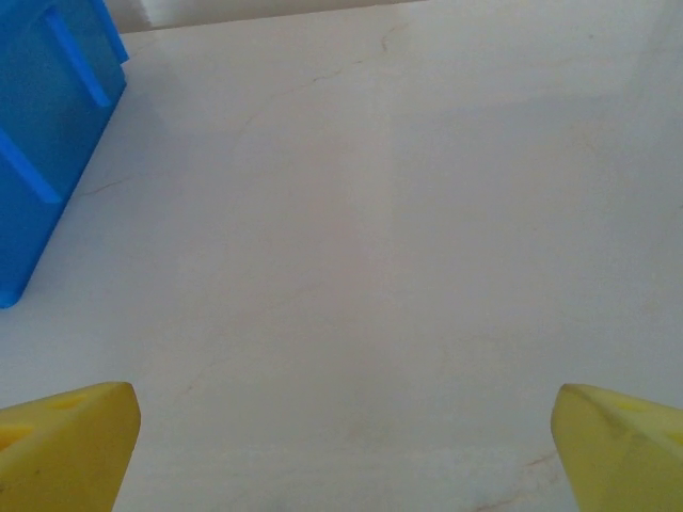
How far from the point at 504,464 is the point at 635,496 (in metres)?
0.07

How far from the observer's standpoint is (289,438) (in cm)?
15.0

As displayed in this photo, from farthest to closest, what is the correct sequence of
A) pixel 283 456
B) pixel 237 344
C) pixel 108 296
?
pixel 108 296 > pixel 237 344 > pixel 283 456

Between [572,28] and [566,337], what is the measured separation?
0.27 meters

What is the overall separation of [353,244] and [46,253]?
16.4 centimetres

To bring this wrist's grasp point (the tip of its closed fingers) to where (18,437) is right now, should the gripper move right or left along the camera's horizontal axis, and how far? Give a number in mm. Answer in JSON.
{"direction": "left", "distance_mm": 56}

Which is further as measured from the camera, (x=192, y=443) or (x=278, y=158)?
(x=278, y=158)

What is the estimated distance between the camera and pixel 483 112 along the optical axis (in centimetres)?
25.7

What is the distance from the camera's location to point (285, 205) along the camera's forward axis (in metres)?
0.22

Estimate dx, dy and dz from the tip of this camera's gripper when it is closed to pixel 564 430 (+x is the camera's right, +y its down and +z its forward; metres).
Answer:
(0.047, 0.004, -0.004)

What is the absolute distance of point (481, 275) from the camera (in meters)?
0.18

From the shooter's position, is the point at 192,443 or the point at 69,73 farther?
the point at 69,73

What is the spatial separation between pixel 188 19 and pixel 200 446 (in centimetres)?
39.8

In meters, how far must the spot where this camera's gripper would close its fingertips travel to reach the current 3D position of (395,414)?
0.07

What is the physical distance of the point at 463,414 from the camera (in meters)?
0.15

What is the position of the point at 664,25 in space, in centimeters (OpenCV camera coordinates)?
(23.3, -16.6, 29.9)

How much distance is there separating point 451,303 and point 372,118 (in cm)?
14.1

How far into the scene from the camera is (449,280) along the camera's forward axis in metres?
0.18

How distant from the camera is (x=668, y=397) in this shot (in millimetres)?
145

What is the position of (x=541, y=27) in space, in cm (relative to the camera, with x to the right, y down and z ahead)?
(15.4, -17.5, 31.7)

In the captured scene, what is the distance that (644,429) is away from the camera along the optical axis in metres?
0.07

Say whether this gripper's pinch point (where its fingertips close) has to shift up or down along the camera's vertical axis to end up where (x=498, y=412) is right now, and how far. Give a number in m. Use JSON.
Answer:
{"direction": "down", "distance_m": 0.022}

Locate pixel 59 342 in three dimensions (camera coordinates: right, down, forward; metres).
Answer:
(-0.125, 0.039, 0.185)

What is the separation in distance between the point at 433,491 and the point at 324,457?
3.8cm

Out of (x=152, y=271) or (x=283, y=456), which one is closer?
(x=283, y=456)

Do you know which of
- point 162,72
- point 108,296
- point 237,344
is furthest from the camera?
point 162,72

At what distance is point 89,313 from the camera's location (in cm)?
19.4
